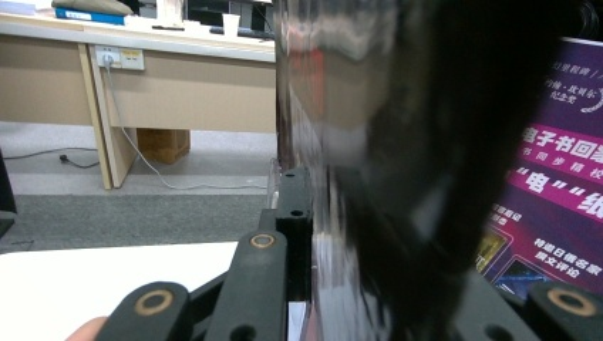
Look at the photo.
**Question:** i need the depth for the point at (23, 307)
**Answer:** about 0.27 m

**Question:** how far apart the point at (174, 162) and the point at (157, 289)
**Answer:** about 1.90 m

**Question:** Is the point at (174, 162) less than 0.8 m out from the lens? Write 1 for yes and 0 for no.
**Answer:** 0

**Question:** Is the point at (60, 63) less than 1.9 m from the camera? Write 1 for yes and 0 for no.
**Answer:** 1

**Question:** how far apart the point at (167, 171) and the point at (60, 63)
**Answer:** about 0.70 m

